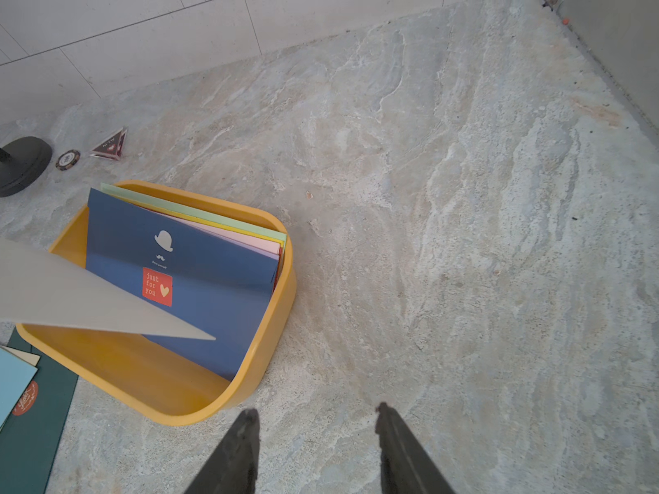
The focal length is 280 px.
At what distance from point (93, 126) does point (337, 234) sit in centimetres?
49.2

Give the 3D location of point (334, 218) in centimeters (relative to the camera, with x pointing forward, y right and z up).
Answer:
(30.7, 0.4, 2.8)

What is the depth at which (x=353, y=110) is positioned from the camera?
1.257 feet

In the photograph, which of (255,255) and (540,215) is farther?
(540,215)

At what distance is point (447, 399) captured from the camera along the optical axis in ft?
0.700

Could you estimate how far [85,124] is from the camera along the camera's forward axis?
48.4cm

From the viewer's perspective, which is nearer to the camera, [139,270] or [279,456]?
[279,456]

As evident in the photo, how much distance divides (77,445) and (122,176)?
1.059 feet

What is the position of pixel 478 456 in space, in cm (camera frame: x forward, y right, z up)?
(19.4, 10.5, -13.9)

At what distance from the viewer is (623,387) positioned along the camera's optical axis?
0.667ft

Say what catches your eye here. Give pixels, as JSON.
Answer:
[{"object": "storage box", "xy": [138, 376]}, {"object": "whitish envelope", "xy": [39, 290]}]

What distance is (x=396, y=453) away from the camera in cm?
7.0

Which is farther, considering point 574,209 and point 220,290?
point 574,209

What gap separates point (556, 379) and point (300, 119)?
38.1 centimetres

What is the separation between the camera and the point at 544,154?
30.4 cm

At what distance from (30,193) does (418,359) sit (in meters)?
0.600

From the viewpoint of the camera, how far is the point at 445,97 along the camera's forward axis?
0.365 meters

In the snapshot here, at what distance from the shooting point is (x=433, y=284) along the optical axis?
25.8 cm
